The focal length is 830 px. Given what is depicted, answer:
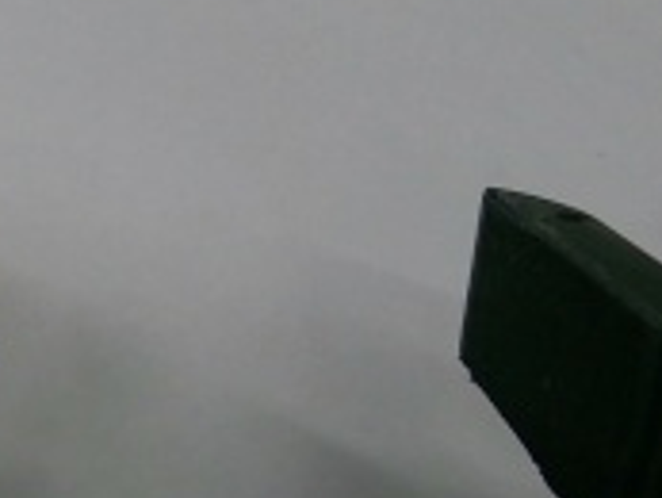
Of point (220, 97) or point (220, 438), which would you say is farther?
point (220, 97)

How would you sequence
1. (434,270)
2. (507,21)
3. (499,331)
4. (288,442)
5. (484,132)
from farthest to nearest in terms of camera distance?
(507,21)
(484,132)
(434,270)
(288,442)
(499,331)

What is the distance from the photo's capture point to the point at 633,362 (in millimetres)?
77

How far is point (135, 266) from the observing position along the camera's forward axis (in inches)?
5.05

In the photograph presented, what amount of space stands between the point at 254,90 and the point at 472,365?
69 mm

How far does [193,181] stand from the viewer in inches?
5.55

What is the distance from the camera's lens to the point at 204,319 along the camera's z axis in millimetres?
126

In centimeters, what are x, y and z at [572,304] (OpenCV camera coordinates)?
(2.2, 0.5, 8.5)

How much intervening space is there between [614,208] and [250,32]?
75mm

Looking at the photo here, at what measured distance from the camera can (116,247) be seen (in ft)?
0.42

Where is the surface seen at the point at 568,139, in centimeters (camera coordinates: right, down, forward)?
(4.4, -2.1, 16.9)

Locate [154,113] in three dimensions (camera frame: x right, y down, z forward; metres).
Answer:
(-0.032, -0.025, 0.148)

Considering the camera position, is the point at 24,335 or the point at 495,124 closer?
the point at 24,335

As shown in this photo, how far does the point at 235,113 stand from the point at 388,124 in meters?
0.03

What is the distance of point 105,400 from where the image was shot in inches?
4.49

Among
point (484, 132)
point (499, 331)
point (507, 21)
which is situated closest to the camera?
point (499, 331)

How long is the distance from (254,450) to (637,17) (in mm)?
137

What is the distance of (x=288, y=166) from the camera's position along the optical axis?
149mm

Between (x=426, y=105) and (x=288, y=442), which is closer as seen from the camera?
(x=288, y=442)

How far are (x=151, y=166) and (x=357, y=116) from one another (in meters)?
0.04

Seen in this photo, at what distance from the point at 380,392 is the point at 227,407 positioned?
2.3 centimetres

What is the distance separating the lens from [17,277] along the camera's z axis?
122 millimetres

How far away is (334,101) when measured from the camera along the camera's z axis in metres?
0.16
